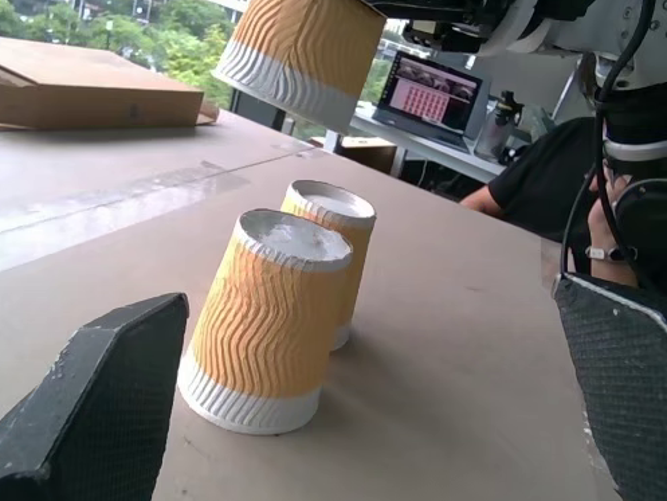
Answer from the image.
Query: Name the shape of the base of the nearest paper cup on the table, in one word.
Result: circle
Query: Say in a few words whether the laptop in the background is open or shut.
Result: open, with its screen on
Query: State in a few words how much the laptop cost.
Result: can't tell from the photo
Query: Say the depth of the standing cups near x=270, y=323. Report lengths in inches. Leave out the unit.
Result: 8.7
